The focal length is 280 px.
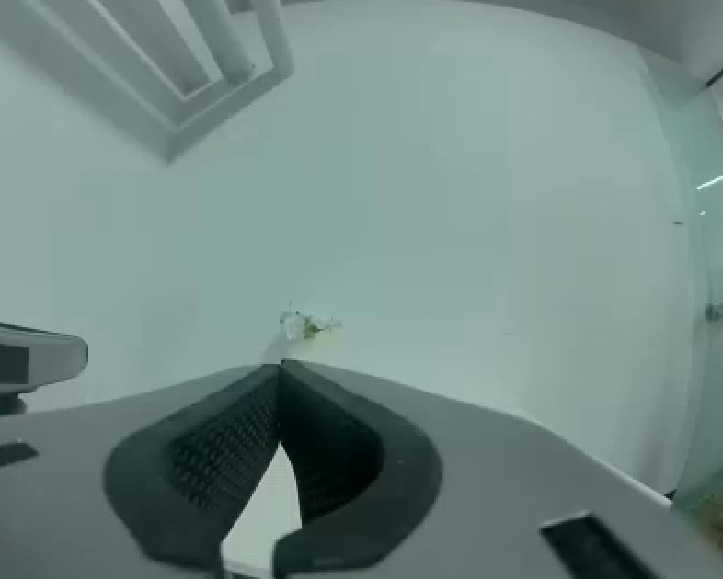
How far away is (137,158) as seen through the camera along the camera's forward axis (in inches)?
28.62

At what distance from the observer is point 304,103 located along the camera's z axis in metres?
0.93

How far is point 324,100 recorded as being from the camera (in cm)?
93.7

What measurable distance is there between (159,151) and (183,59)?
433mm

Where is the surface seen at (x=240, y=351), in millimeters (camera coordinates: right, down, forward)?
(-402, 229, 902)

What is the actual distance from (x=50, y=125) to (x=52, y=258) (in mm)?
387

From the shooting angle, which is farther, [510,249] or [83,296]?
[510,249]

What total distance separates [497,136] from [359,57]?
0.67m

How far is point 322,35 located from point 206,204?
0.97 m

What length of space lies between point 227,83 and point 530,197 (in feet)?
4.42

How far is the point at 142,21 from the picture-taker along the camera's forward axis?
1.598 feet

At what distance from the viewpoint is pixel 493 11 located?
1.00 m

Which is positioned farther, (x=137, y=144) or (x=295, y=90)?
(x=295, y=90)

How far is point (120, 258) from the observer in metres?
0.73

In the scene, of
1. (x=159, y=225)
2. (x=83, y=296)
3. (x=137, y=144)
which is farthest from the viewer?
(x=159, y=225)

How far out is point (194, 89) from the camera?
0.90 metres

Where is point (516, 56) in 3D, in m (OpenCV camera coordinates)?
(0.804, -1.013, 0.995)

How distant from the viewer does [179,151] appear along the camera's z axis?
35.37 inches

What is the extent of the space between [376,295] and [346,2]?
1.44 meters

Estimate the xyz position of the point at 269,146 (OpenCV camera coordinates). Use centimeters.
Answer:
(-33.6, -54.5, 92.2)

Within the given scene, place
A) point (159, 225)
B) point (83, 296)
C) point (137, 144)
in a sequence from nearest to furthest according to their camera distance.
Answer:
1. point (83, 296)
2. point (137, 144)
3. point (159, 225)

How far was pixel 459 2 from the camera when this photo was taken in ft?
3.26
